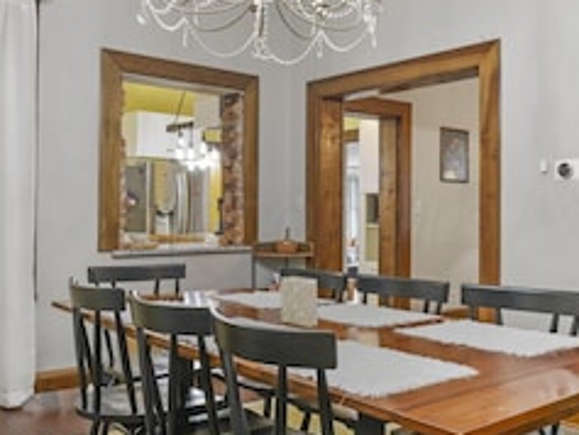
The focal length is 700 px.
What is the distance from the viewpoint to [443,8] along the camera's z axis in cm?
445

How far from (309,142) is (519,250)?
2147 millimetres

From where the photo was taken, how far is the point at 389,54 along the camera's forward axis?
190 inches

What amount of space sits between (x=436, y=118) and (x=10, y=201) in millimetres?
4303

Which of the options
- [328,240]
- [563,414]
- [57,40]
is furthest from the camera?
[328,240]

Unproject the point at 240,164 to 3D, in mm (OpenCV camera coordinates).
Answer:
(-363, -413, 5577)

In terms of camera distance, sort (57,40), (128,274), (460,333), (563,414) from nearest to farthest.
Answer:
(563,414), (460,333), (128,274), (57,40)

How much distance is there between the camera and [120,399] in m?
2.72

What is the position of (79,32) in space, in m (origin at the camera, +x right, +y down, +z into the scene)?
(-1.33, -1.19, 4.65)

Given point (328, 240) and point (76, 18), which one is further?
point (328, 240)

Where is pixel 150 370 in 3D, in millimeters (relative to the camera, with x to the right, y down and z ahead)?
(-398, 447, 2083)

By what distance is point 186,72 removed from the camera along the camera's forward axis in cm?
513

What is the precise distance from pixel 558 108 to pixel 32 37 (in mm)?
3136

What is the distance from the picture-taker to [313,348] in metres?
1.50

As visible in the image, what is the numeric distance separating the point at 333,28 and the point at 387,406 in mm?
4066

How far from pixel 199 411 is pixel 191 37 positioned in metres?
3.26

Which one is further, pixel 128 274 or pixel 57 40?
pixel 57 40

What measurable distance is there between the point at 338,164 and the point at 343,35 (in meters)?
1.02

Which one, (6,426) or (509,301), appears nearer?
(509,301)

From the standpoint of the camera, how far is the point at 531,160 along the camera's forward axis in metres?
3.93

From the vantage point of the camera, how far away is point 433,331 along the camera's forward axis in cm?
244

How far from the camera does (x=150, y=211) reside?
7746 mm

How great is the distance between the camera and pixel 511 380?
1748 mm
